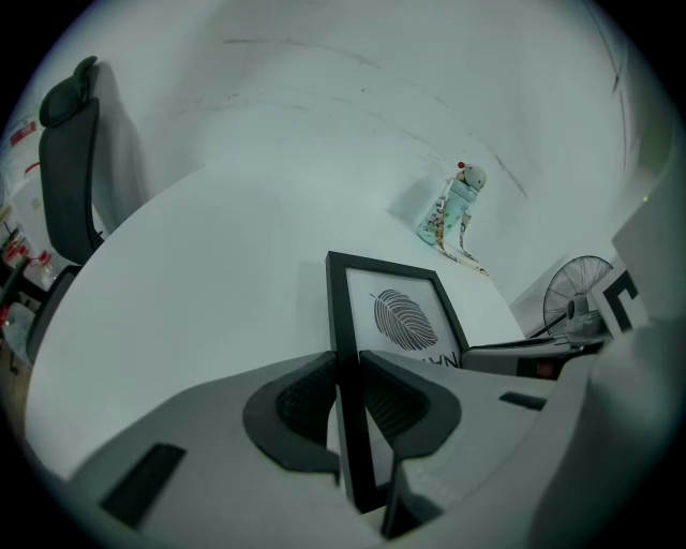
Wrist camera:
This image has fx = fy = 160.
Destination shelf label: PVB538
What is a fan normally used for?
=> It moves air to keep people or a room cool.
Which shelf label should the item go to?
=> PVB538
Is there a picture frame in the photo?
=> Yes, there is.
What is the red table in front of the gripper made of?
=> The table is white, not red.
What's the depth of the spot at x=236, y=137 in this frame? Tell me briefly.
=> Roughly 27.7 centimeters.
